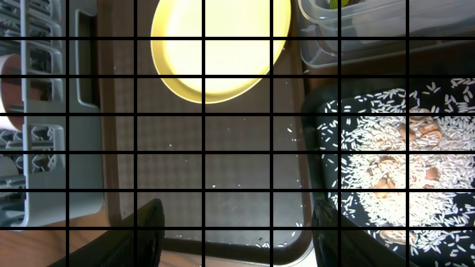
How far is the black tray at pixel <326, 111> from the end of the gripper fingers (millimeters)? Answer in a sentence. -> It measures 188 millimetres.
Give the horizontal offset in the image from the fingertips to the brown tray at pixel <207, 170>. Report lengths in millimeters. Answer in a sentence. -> My estimate is 36 millimetres left.
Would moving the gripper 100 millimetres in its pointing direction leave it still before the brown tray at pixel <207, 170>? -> yes
